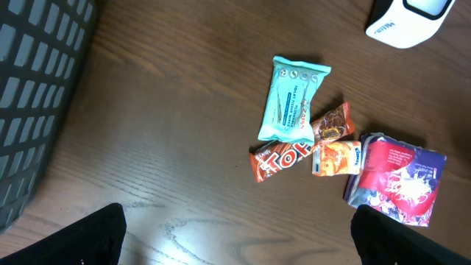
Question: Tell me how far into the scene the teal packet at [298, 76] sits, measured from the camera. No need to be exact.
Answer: About 14 inches.

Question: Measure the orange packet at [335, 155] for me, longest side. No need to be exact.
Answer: I make the orange packet at [335, 155] about 3 inches.

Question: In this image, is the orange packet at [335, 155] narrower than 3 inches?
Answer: yes

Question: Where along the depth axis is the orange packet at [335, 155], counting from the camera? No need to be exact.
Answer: Approximately 15 inches.

